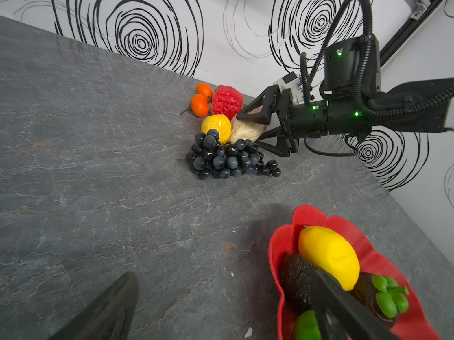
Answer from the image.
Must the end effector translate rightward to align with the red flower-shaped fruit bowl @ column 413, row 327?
yes

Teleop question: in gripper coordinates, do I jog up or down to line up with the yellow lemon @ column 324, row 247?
In the tool frame, the vertical direction toward the yellow lemon @ column 324, row 247 is down.

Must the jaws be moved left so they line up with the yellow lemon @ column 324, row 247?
no

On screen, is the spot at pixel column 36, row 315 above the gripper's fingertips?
No.

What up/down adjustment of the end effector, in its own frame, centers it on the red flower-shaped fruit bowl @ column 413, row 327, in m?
The up/down move of the end effector in its own frame that lines it up with the red flower-shaped fruit bowl @ column 413, row 327 is 0.20 m down.

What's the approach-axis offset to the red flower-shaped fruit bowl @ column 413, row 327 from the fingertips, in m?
Counting only the direction the gripper points, the red flower-shaped fruit bowl @ column 413, row 327 is ahead of the jaw tips by 0.08 m.

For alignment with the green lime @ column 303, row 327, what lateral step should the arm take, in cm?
The lateral shift required before the jaws line up with the green lime @ column 303, row 327 is 7 cm to the right.

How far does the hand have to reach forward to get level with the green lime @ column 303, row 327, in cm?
To be level with the green lime @ column 303, row 327, the gripper must still advance 3 cm.

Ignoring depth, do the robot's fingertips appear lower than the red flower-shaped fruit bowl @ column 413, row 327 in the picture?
No.

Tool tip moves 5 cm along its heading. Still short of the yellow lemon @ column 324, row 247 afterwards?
yes

